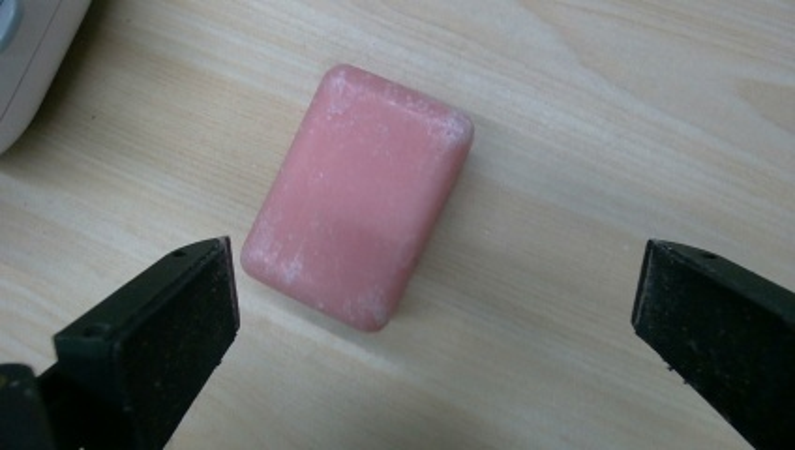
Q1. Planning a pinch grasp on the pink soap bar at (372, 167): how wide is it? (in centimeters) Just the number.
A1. 5.1

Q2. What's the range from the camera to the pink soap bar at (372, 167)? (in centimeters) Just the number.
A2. 12.6

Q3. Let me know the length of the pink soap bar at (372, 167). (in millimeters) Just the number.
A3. 74

